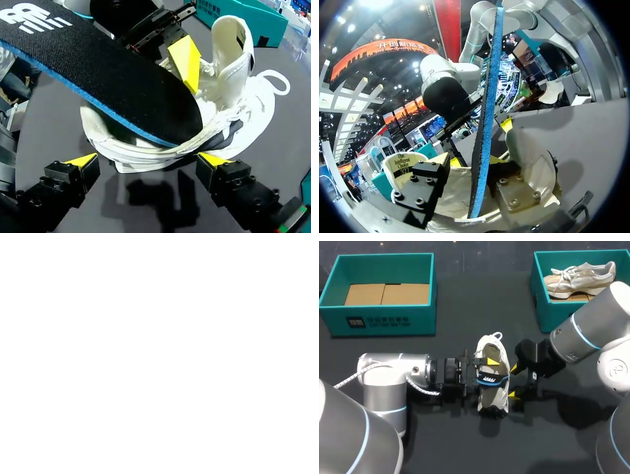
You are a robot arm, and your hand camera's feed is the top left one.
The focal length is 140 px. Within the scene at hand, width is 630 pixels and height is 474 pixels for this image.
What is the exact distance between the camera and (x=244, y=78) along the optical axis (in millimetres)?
87

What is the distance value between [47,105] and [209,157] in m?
0.348

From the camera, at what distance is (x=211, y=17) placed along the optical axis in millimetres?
331

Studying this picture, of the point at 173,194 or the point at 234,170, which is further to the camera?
the point at 173,194

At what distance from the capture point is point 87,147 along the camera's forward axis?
205 mm

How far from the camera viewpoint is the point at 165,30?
114 mm

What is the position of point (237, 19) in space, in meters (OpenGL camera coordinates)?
(0.073, 0.082, -0.079)

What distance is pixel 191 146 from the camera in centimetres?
10.3

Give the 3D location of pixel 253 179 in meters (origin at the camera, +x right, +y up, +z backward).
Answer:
(0.061, -0.041, -0.062)

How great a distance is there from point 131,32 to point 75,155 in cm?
20.9

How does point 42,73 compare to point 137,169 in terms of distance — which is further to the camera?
point 42,73

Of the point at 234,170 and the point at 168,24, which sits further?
the point at 168,24

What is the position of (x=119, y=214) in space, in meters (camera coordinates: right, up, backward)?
(-0.048, -0.142, -0.153)

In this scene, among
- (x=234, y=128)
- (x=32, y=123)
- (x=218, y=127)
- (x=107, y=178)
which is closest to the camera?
(x=218, y=127)

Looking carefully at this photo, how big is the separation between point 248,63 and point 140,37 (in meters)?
0.117

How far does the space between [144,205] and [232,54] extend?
21.2 centimetres

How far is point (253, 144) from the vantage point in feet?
0.610

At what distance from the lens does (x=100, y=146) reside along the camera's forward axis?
109mm

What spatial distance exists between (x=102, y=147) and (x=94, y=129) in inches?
0.69

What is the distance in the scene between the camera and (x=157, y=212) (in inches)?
6.08

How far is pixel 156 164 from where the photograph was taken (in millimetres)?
171

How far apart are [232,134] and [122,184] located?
6.32 inches

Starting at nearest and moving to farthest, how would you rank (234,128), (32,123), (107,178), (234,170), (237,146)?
(234,170), (234,128), (237,146), (107,178), (32,123)
